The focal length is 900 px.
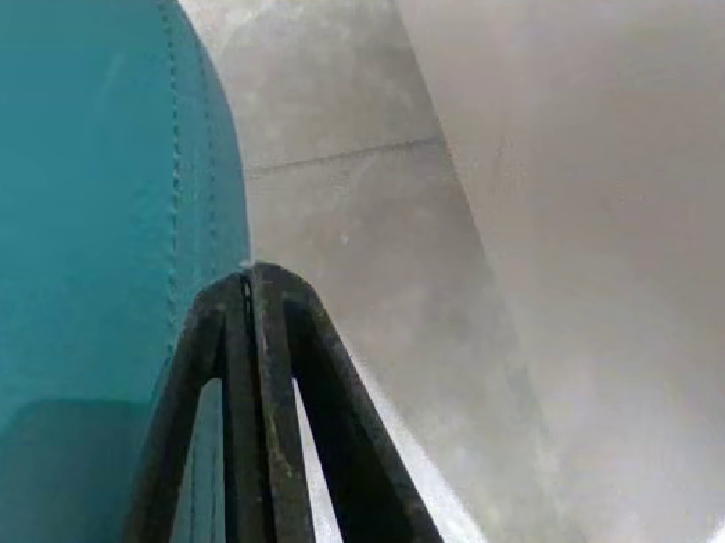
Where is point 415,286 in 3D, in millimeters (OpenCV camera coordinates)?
(47, 16, 910)

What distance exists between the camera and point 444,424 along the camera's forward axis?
0.814 meters

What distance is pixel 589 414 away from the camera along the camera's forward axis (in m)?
0.696

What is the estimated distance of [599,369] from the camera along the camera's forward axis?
661 millimetres

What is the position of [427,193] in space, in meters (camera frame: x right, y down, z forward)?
(0.063, -0.081, 0.983)

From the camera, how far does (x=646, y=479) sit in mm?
600

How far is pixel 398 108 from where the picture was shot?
106.7 centimetres

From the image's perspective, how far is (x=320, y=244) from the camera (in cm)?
94.8

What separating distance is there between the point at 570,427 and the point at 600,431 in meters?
0.065

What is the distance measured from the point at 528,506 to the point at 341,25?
66.6 centimetres

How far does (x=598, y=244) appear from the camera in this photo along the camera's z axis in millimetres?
624

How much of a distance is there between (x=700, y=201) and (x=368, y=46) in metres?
0.716

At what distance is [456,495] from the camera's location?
2.534ft

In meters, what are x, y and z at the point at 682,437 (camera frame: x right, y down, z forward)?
(0.174, 0.094, 0.535)

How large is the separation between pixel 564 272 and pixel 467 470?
197 millimetres

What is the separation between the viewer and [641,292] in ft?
1.869
